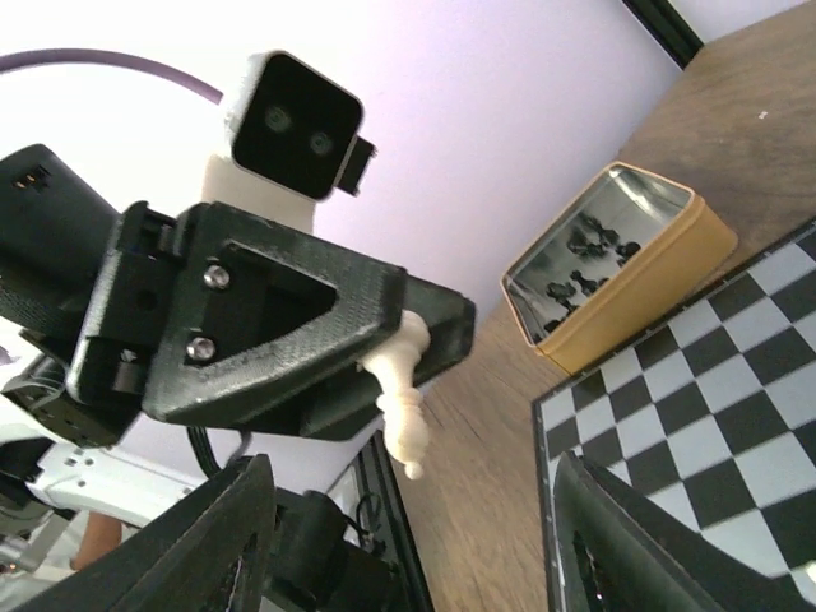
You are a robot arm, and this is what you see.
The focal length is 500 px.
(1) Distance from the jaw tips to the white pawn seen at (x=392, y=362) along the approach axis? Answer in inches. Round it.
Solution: around 1 in
